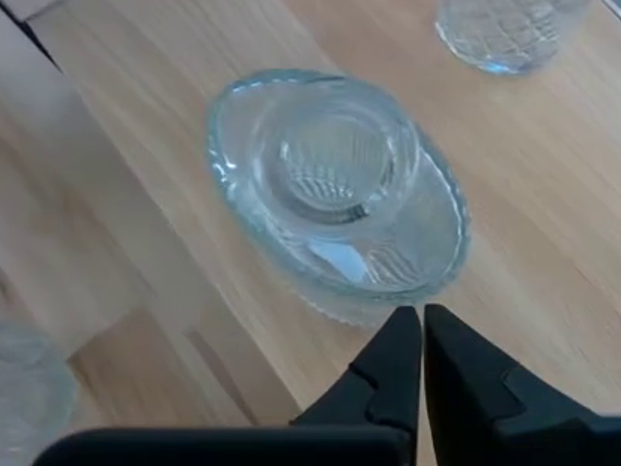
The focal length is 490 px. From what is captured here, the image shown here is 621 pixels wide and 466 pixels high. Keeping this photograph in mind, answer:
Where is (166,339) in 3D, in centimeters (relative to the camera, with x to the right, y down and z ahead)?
(-6.0, 4.5, 21.4)

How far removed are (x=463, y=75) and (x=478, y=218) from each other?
0.059 meters

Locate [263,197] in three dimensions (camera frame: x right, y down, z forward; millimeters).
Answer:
(-15, -11, 161)

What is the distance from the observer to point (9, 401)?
166 millimetres

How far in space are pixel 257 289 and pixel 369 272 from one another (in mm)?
41

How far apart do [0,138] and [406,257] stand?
0.202 m

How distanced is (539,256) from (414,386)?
0.397 feet

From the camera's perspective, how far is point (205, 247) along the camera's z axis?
177mm

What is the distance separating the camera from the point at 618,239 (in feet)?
0.542

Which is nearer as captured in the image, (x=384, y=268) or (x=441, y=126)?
(x=384, y=268)

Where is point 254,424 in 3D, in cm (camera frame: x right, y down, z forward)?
(-2.2, 7.9, 20.2)

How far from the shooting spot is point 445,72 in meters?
0.188

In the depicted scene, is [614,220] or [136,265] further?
[136,265]

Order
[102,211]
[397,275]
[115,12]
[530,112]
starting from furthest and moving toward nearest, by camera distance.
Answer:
[102,211], [115,12], [530,112], [397,275]

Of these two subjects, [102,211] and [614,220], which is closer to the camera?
[614,220]

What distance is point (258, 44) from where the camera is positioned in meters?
0.197

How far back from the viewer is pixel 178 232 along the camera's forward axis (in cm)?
18.0

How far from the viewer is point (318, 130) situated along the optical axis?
0.164m

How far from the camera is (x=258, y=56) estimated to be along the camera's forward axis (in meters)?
0.196

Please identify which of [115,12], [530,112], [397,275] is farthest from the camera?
[115,12]

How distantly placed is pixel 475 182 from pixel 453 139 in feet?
0.063

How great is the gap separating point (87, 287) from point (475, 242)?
0.541 feet

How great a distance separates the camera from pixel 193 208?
0.182 meters
